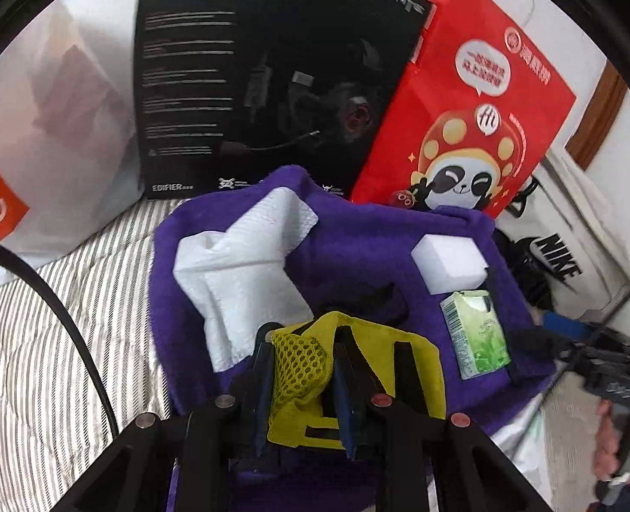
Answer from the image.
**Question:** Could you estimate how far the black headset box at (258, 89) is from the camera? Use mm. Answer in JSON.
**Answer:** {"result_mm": 167}

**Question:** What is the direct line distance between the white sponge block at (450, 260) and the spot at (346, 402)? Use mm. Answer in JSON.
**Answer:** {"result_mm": 191}

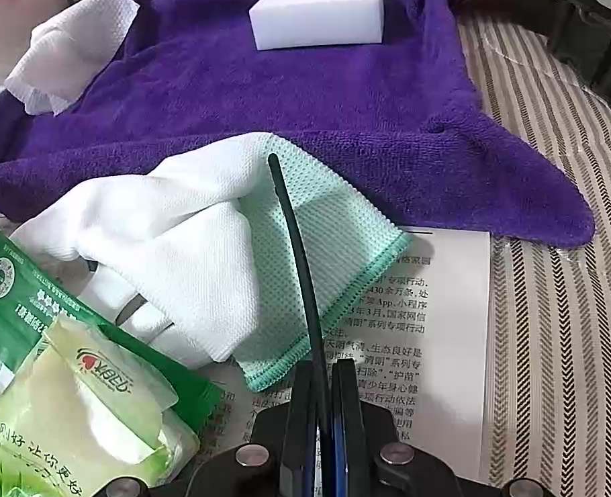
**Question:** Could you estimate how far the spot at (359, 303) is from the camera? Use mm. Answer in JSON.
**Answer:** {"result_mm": 134}

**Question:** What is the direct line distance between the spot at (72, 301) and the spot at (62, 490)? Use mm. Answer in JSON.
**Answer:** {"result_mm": 66}

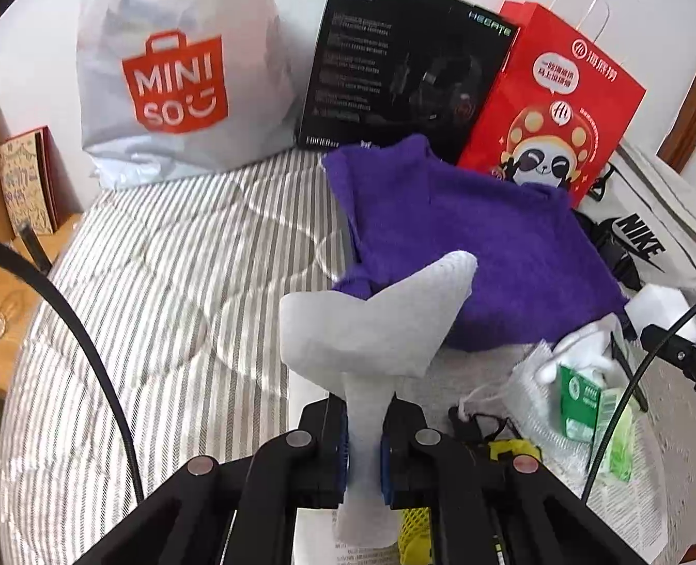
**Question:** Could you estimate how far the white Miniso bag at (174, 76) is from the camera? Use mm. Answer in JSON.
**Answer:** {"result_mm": 184}

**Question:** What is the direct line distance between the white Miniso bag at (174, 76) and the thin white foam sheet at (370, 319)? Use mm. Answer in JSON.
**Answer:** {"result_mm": 242}

